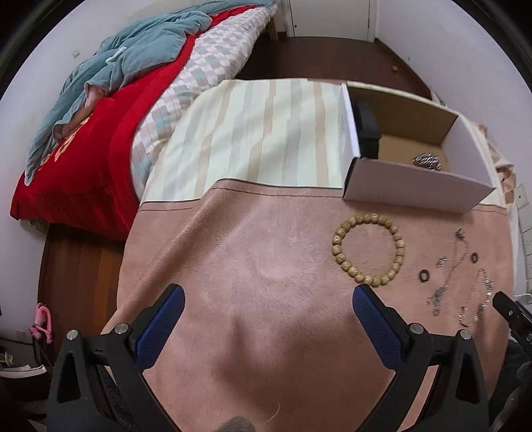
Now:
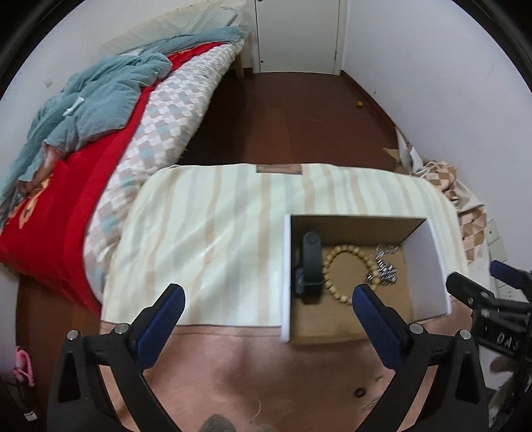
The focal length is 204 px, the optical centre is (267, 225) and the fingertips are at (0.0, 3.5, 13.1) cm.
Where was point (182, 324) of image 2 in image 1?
[238, 182]
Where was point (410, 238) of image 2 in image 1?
[448, 135]
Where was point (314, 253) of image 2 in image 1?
[369, 115]
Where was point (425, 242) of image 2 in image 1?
[462, 134]
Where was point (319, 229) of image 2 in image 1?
[370, 103]
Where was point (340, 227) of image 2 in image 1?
[389, 109]
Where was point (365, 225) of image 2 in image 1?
[410, 113]
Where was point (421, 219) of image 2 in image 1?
[455, 115]
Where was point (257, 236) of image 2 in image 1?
[315, 116]
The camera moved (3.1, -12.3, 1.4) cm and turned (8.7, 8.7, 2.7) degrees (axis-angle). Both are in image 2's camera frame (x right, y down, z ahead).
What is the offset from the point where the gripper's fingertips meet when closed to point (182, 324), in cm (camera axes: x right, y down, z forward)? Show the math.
Match in image 1: (238, 182)
Lens distortion: too large to triangulate
Depth by eye ≈ 19.6 cm
Right of the camera ≈ -9.5 cm
Down from the camera ≈ 11.1 cm
From the fingertips = (right, down, depth) − fingertips = (-9.5, 11.1, 19.6) − (0.0, 3.5, 13.1) = (-9.5, 7.6, 6.5) cm
If I closed now, would that point be between the fingertips? no
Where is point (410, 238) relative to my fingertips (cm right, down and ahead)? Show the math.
Match in image 1: (448, 135)
Lens distortion: too large to triangulate
Depth by eye ≈ 22.3 cm
Right of the camera ≈ 18.9 cm
Down from the camera ≈ 1.7 cm
From the fingertips = (right, down, depth) − fingertips = (18.9, 1.7, 22.3) − (0.0, 3.5, 13.1) = (18.9, -1.8, 9.2) cm
If I closed now, would that point be between the fingertips? no
